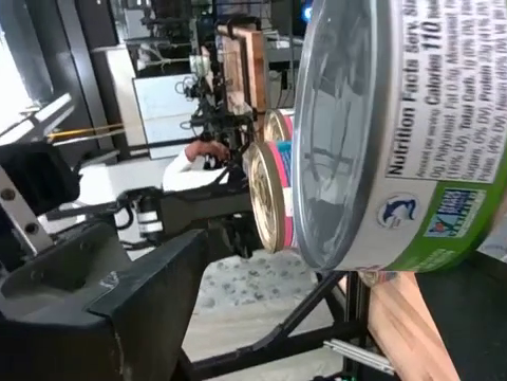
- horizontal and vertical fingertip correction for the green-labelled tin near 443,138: Right 0.8 in, then up 1.6 in
